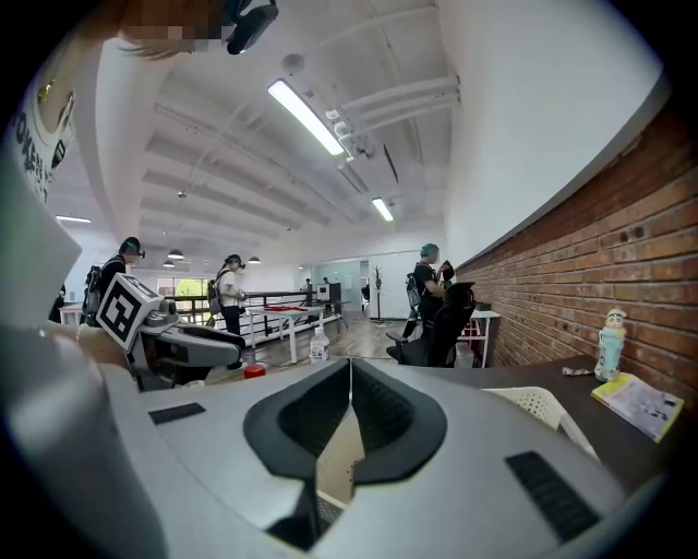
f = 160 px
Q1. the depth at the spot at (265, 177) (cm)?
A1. around 318.3 centimetres

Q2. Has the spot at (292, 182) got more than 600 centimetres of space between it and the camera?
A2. nope

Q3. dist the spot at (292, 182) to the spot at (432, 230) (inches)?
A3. around 157.6 inches

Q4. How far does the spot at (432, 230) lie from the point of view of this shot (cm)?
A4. around 454.7 centimetres

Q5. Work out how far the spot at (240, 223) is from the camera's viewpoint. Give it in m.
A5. around 4.831 metres

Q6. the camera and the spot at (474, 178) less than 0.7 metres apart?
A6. nope

